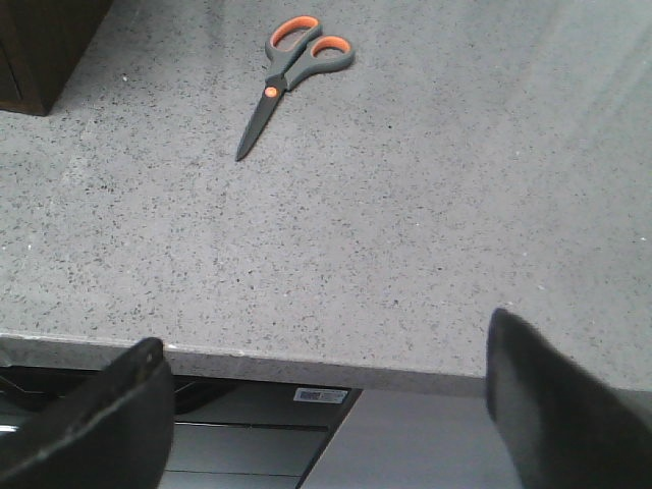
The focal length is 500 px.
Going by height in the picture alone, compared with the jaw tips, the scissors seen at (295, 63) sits higher.
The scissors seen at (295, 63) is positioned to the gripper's left.
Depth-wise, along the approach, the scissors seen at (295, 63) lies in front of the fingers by 37.4 centimetres.
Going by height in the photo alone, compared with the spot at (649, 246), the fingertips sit lower.
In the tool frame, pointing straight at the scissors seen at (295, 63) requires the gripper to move up.
